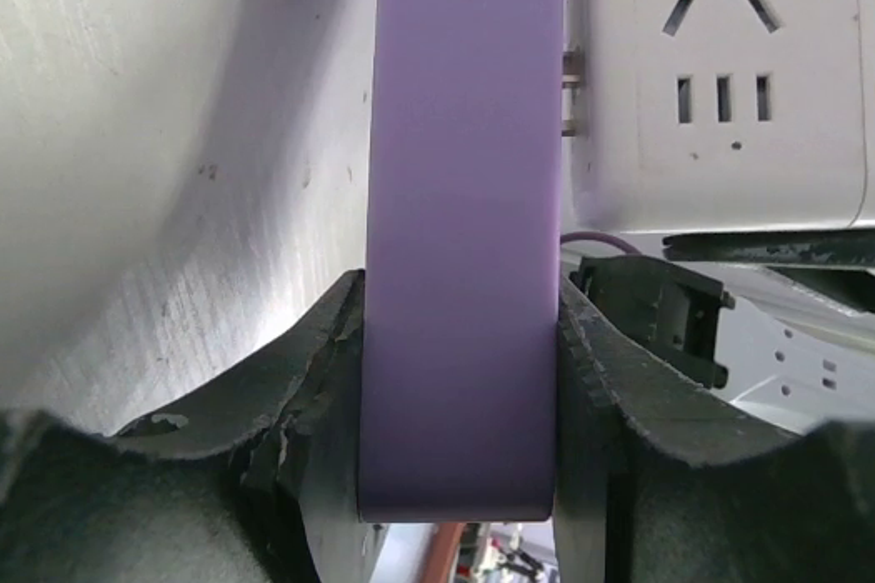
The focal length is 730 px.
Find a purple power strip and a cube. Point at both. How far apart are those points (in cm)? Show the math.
Purple power strip: pixel (462, 124), depth ~ 13.0 cm
Cube: pixel (752, 67), depth ~ 13.6 cm
Offset in the image plane ~ 5.6 cm
Depth offset = 13.6 - 13.0 = 0.6 cm
Total distance = sqrt(offset in the image plane**2 + depth offset**2) = sqrt(5.6**2 + 0.6**2) = 5.6 cm
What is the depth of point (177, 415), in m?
0.07
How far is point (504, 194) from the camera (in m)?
0.13
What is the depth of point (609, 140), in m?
0.14
